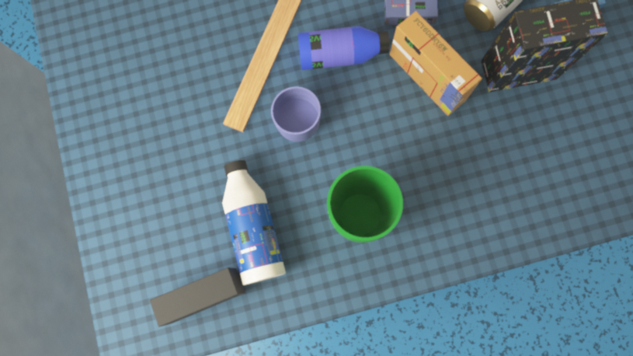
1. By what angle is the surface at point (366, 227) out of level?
1°
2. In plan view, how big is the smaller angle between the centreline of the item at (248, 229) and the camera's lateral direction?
74°
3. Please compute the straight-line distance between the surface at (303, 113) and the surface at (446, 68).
19.8 cm
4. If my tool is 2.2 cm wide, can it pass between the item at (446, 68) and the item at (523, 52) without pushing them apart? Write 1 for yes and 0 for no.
1
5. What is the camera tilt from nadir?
11°
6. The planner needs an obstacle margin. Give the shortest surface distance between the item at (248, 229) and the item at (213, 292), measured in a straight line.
0.5 cm
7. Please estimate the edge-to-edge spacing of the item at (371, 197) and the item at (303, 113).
8.4 cm
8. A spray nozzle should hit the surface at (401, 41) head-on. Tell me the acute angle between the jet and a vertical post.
90°
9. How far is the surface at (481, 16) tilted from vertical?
0°
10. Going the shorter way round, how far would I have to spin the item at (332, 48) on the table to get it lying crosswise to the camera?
5°
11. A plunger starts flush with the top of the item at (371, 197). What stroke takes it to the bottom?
10.7 cm
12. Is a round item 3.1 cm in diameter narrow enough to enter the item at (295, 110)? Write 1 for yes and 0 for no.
1
